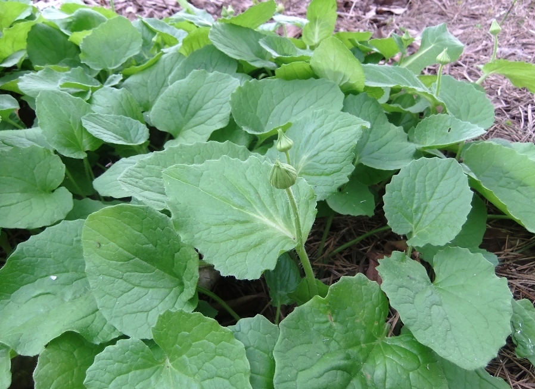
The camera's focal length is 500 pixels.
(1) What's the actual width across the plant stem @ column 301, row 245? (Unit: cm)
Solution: Around 0.6cm.
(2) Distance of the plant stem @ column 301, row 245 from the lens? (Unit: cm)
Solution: Around 35.2cm.
